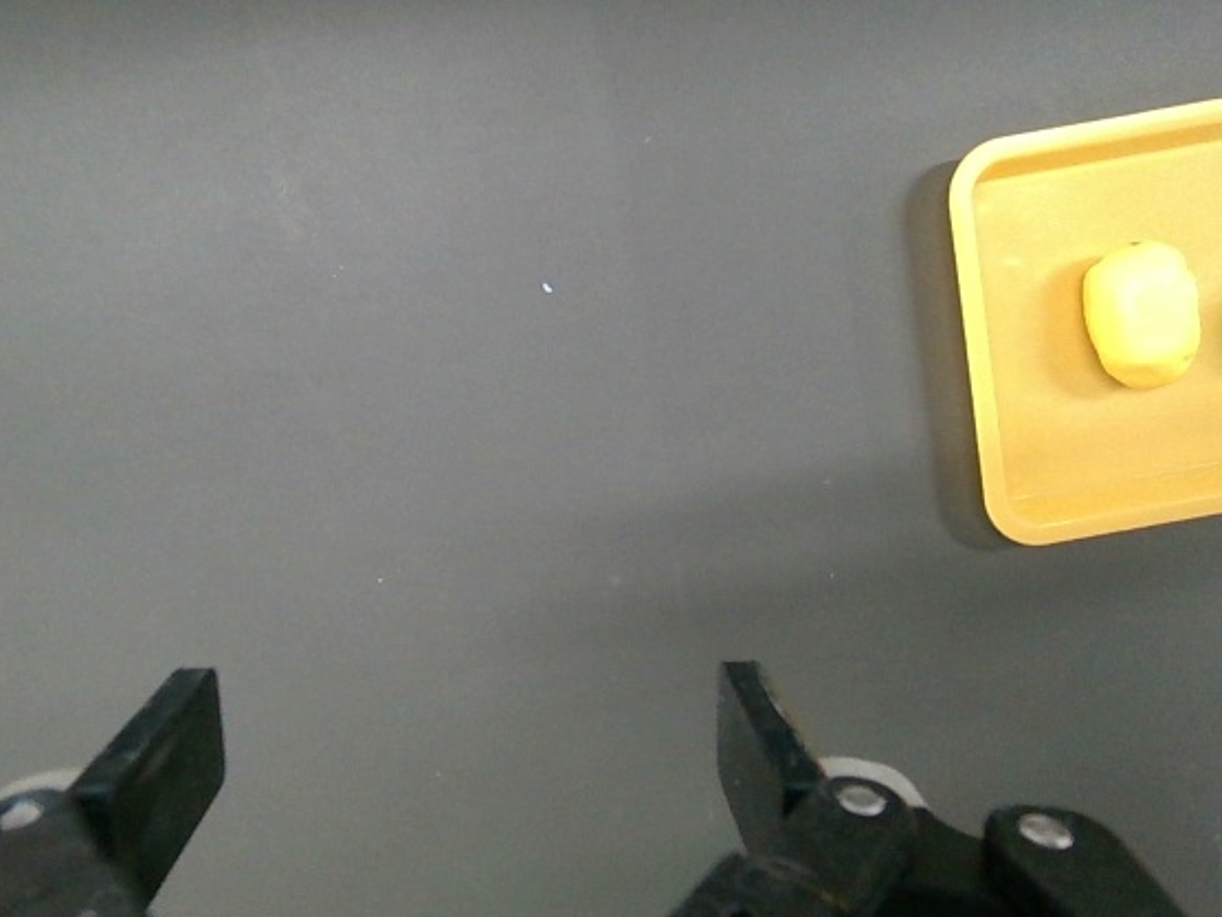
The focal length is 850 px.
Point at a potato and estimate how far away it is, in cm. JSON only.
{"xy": [1141, 313], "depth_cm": 52.0}
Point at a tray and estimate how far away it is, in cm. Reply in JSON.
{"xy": [1038, 432], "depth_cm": 57.0}
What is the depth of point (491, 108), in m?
0.547
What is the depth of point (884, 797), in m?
0.105
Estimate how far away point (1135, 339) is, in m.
0.524
